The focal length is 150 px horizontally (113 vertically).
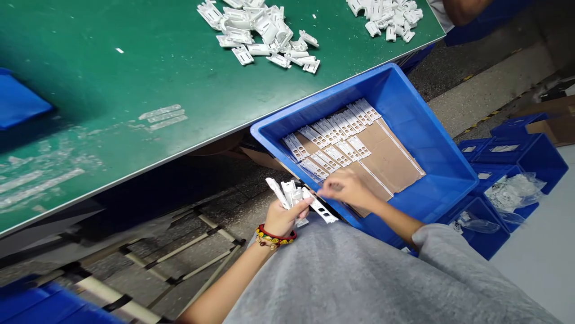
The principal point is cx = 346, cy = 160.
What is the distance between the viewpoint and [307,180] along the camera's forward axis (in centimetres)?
31.4

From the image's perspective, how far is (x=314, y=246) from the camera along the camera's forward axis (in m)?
0.27

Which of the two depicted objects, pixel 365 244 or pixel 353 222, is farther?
pixel 353 222

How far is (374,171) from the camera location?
573mm

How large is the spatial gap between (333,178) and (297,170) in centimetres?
8.4

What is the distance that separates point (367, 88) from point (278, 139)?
35.8 cm

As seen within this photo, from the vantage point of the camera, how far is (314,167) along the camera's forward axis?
504 mm

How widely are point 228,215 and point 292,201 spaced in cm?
132.5

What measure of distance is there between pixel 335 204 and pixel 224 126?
0.995 ft

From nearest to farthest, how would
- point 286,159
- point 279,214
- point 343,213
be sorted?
point 279,214 < point 286,159 < point 343,213

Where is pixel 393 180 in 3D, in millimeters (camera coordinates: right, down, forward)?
(195, 108, 604)

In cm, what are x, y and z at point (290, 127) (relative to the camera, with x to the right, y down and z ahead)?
(-17.9, -14.2, 46.9)

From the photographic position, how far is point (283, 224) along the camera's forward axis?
0.808ft

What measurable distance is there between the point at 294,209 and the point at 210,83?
0.34m

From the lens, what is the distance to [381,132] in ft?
1.84

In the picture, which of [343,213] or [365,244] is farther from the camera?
[343,213]

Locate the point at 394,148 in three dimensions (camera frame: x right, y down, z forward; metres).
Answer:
(0.191, -0.063, 0.583)

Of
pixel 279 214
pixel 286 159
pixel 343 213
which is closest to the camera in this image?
pixel 279 214

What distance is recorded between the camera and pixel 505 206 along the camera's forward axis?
3.583ft

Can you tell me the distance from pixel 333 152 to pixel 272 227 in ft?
1.11

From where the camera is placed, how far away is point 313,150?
0.50m

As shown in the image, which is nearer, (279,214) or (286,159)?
(279,214)

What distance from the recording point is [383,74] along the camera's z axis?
39.3 cm
